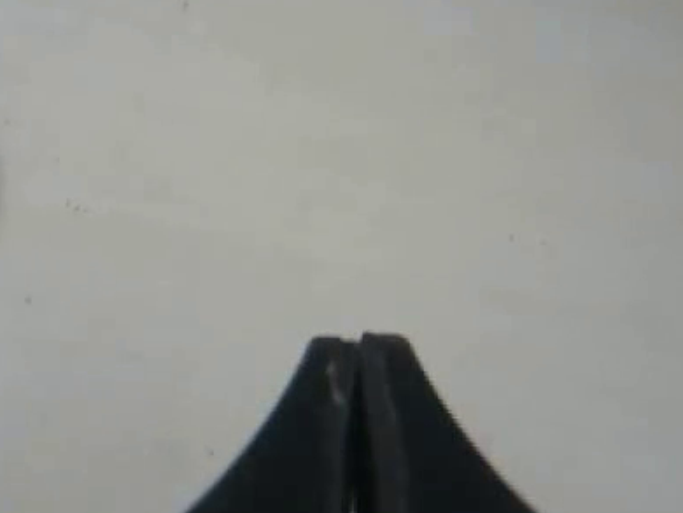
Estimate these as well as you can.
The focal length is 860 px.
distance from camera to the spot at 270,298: 45 cm
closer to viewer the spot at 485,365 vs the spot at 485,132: The spot at 485,365
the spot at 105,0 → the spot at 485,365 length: 33 cm
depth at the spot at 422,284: 47 cm
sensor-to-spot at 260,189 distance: 49 cm
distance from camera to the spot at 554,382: 46 cm
